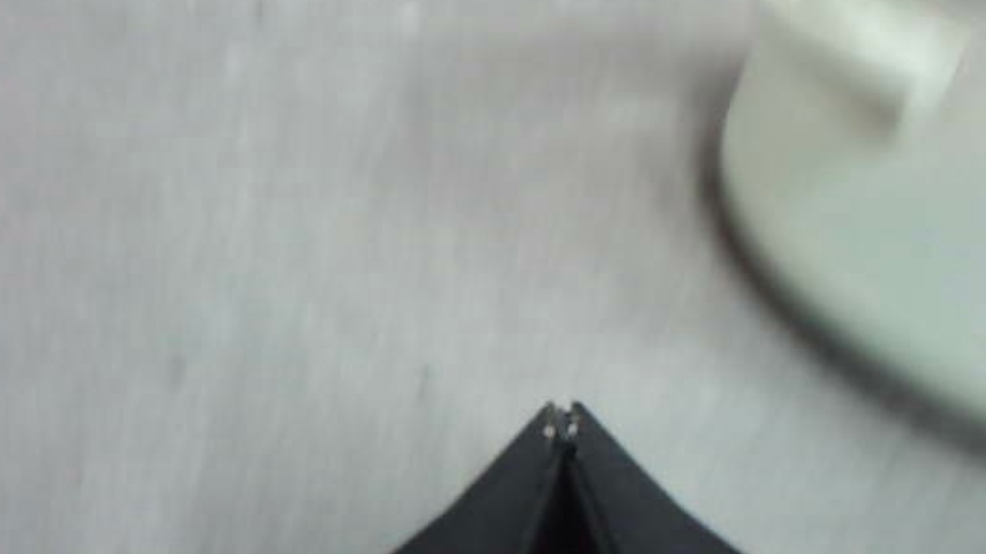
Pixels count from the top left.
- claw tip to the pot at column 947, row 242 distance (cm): 16.8
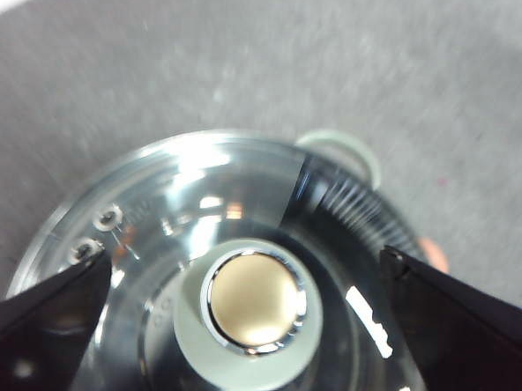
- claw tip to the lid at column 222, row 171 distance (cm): 15.1
